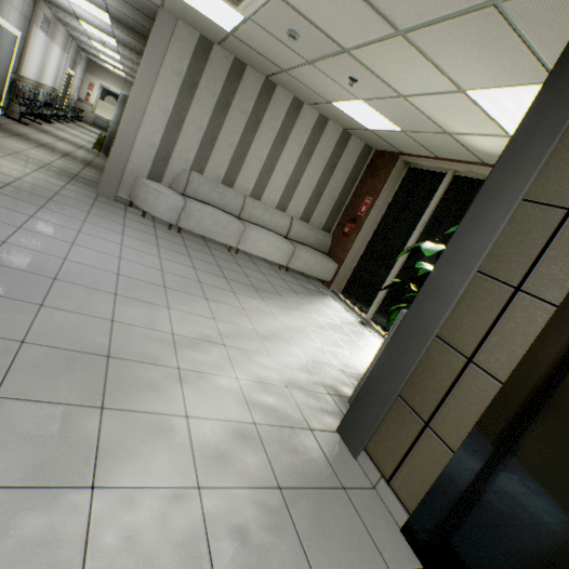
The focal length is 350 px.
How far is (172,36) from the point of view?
577cm

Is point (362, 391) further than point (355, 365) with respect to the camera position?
No

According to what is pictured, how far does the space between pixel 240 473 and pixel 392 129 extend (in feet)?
19.4

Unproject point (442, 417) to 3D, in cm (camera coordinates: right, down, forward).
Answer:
(98, 82, 218)

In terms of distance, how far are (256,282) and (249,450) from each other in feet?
12.2

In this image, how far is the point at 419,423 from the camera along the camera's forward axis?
7.55ft

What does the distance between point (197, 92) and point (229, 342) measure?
16.7 feet

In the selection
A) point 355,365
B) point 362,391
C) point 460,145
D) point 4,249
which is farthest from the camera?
point 460,145

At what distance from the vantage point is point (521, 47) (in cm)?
266

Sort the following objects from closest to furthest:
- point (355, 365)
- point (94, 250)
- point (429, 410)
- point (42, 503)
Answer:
point (42, 503) → point (429, 410) → point (94, 250) → point (355, 365)

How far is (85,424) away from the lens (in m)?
1.82

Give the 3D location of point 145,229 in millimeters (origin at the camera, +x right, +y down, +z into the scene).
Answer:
(-2276, -899, 5612)

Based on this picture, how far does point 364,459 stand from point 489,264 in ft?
5.30

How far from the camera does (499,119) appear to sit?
3918mm

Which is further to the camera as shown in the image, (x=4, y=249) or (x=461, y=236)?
(x=4, y=249)

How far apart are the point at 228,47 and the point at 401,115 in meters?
3.20

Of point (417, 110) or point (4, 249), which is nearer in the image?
point (4, 249)

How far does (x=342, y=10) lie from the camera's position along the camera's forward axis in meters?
3.28

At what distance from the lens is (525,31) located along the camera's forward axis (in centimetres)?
249

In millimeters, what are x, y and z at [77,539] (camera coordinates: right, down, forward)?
(-802, 984, 1351)

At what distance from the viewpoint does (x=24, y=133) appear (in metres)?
8.46

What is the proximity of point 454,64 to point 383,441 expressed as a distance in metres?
3.44

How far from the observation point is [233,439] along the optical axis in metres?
2.22
